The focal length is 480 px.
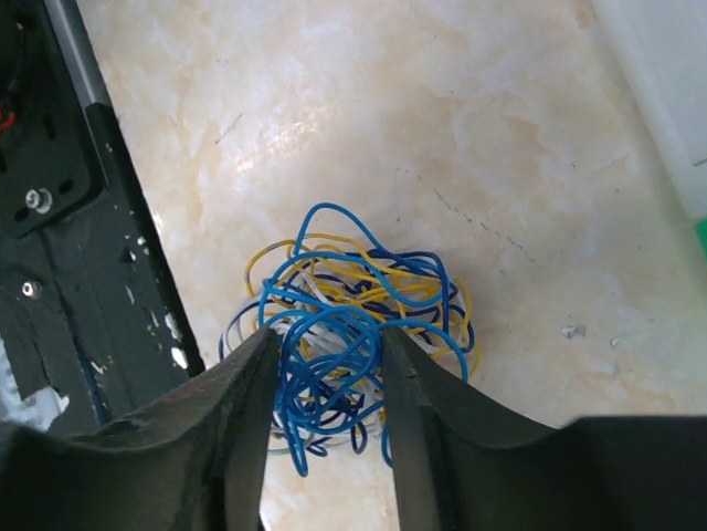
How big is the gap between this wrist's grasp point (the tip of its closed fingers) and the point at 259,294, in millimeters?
87

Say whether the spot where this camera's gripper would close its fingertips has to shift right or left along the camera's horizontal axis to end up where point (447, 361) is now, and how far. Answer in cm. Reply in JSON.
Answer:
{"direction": "right", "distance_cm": 4.6}

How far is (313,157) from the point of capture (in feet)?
0.719

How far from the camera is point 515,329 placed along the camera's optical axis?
193 mm

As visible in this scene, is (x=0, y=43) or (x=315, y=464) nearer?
(x=315, y=464)

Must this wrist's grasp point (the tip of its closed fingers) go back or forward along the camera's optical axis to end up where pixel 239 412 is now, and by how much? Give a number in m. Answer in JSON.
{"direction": "back", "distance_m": 0.062}

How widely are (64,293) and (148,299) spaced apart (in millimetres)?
55

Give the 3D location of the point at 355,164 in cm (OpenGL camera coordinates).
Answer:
(0.1, 4.5, -21.3)

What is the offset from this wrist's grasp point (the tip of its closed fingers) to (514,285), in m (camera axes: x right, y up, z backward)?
(0.072, 0.013, -0.044)

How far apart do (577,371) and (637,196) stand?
7.0 centimetres

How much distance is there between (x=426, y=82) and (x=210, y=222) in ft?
0.397

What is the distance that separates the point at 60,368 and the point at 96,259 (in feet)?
0.213

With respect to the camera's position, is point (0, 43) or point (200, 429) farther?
point (0, 43)

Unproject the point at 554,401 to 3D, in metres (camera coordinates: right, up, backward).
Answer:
(0.079, -0.053, -0.189)

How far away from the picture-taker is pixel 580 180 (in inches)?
7.30

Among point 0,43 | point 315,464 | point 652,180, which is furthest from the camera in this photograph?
point 0,43

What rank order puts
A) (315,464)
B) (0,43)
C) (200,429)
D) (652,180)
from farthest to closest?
(0,43), (315,464), (652,180), (200,429)

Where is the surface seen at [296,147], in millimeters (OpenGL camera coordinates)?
(-26, 54, -221)

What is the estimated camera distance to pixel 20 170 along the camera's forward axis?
260 millimetres

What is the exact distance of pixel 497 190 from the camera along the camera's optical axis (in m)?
0.195

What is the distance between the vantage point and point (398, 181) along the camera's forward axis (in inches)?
8.15

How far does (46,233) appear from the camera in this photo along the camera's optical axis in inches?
10.35

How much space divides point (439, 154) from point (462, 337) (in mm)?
77

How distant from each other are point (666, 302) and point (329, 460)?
0.153 metres

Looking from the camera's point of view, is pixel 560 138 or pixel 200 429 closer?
pixel 200 429

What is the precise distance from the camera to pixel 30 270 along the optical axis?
264 millimetres

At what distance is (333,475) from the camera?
0.217m
